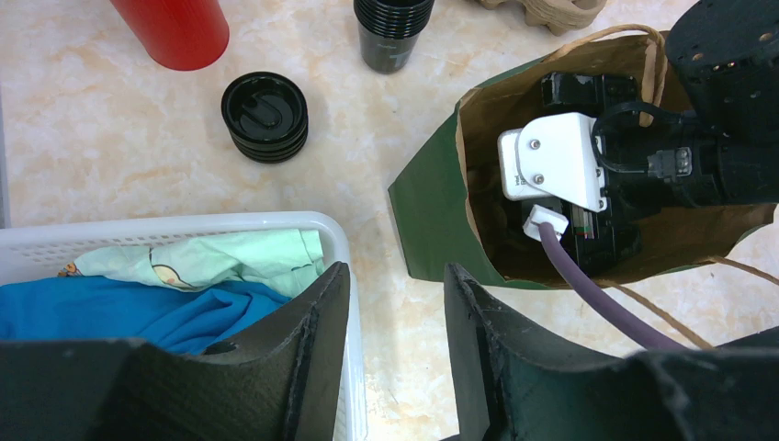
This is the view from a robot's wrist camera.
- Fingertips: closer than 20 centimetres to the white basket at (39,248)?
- no
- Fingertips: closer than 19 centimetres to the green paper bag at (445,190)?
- yes
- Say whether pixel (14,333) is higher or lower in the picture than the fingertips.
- lower
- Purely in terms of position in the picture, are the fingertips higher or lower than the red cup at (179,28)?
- lower
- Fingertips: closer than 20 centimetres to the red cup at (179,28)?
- no
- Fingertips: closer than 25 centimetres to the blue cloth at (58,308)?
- no
